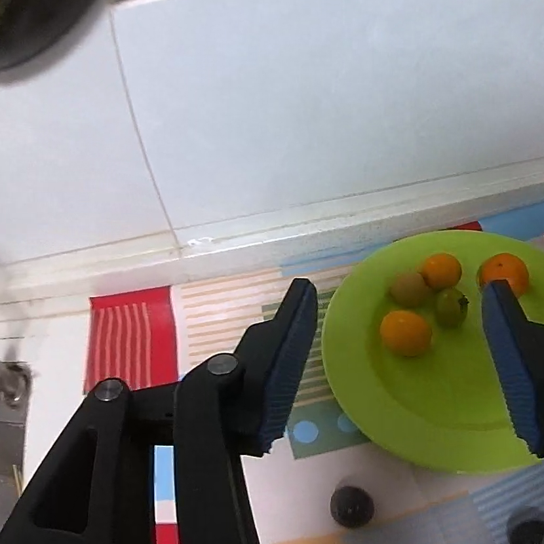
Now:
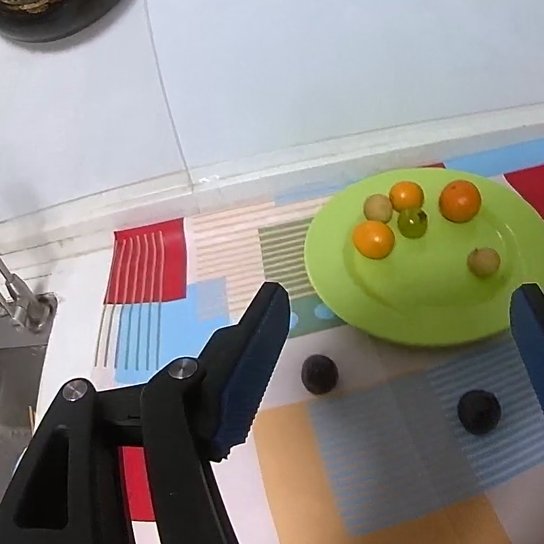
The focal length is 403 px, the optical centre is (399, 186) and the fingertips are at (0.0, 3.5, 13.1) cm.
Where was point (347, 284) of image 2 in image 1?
[374, 387]
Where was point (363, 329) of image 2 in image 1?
[398, 454]
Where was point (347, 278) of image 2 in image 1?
[374, 379]
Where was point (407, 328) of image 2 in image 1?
[448, 448]
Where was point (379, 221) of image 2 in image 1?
[411, 305]
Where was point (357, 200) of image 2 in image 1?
[383, 275]
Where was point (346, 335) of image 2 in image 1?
[379, 459]
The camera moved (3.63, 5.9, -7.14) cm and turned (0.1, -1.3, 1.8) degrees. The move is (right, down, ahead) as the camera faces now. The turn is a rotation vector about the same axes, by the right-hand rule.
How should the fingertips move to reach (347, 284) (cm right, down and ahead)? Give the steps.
Match in image 1: (374, 387)
Lens distortion: too large to triangulate
Depth by eye: about 31.4 cm
Right of the camera: about -4.2 cm
Down from the camera: about 7.8 cm
Offset = (right, down, depth) - fingertips = (-4.2, 7.8, 31.4) - (0.0, 3.5, 13.1) = (-4.2, 4.3, 18.3) cm
Between the fingers? no
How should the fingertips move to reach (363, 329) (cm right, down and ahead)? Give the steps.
Match in image 1: (398, 454)
Lens distortion: too large to triangulate
Depth by eye: about 27.3 cm
Right of the camera: about -2.6 cm
Down from the camera: about 10.2 cm
Offset = (right, down, depth) - fingertips = (-2.6, 10.2, 27.3) - (0.0, 3.5, 13.1) = (-2.6, 6.7, 14.2) cm
Between the fingers? no
